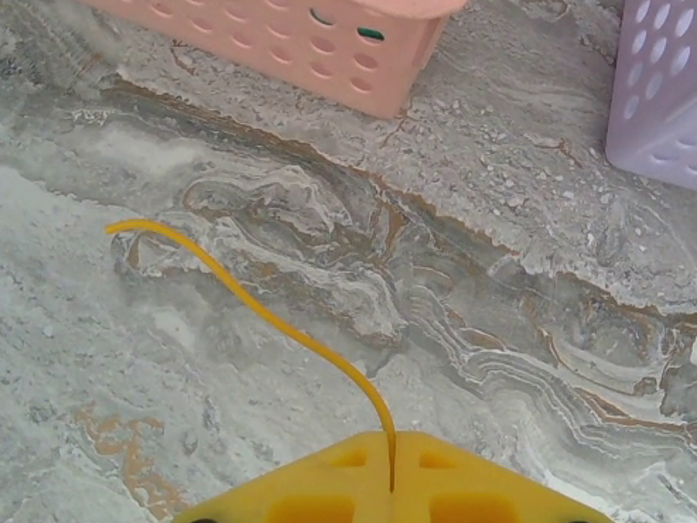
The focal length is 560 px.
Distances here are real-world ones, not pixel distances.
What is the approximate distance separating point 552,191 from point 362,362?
100mm

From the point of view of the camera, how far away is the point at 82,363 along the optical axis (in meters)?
0.19

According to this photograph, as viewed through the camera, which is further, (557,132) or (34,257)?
(557,132)

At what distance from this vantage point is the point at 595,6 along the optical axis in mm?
235

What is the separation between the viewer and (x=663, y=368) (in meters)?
0.20

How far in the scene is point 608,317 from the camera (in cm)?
20.4

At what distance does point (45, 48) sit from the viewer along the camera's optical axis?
21.0cm

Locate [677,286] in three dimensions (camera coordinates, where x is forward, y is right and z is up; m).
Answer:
(0.209, 0.129, -0.010)

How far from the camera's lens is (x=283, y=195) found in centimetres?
20.4

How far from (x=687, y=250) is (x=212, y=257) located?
18.4cm

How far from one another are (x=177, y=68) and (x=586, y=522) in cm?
20.4

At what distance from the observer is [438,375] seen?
0.19 m

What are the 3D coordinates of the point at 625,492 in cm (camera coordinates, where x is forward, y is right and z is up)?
(19.0, 9.8, -8.2)

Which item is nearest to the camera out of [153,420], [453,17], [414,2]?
[414,2]

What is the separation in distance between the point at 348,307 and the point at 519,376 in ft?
0.22

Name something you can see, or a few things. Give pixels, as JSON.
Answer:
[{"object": "yellow cable", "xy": [263, 314]}]

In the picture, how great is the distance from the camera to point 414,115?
216 millimetres

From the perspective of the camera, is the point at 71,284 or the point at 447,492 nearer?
the point at 447,492
